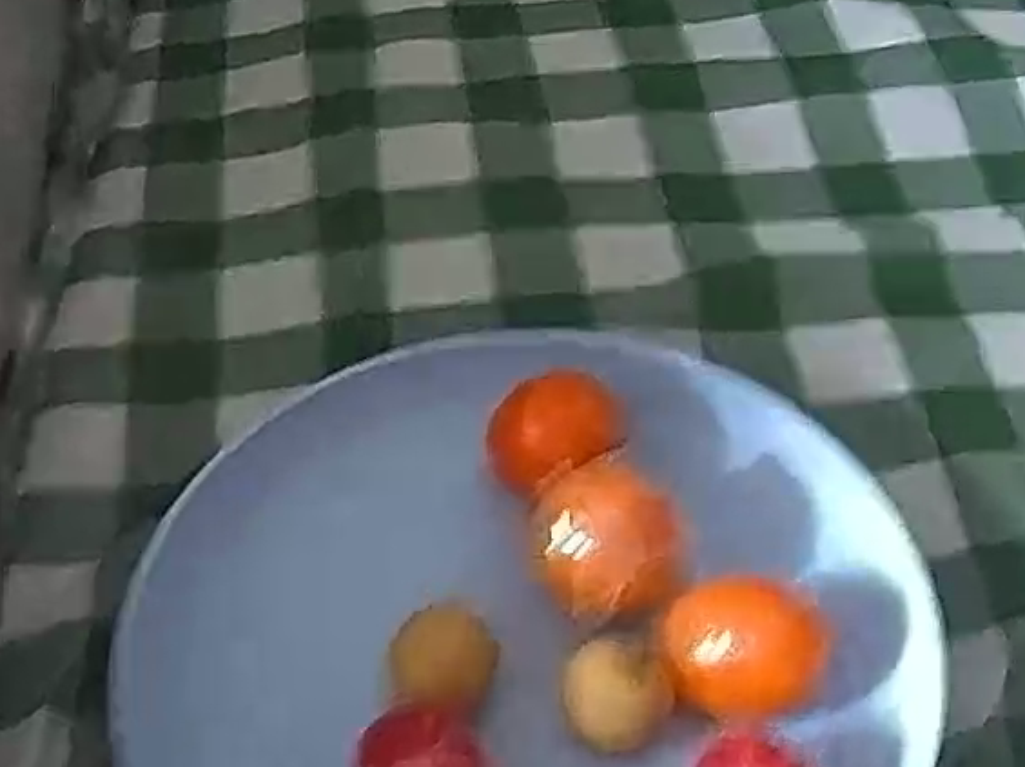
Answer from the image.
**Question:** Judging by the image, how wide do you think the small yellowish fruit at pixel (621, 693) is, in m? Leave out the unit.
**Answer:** 0.026

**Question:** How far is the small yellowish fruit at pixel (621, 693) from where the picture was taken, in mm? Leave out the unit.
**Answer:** 298

